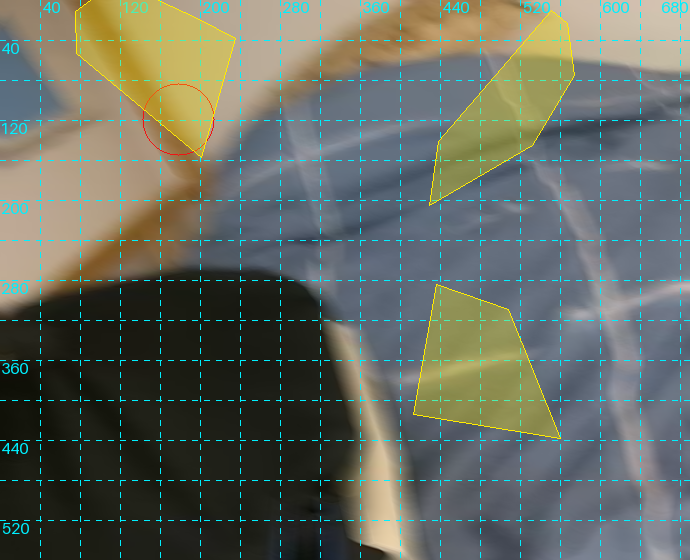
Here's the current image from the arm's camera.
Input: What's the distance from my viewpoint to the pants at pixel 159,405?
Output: 0.167 m
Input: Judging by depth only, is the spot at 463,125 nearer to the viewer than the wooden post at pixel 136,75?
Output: yes
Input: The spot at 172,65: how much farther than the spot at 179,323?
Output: 0.938 m
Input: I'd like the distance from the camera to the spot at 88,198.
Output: 0.985 m
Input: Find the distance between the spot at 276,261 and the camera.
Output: 0.717 m
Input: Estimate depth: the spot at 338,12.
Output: 0.993 m
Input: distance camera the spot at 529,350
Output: 0.344 m
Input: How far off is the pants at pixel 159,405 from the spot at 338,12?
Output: 1.074 m
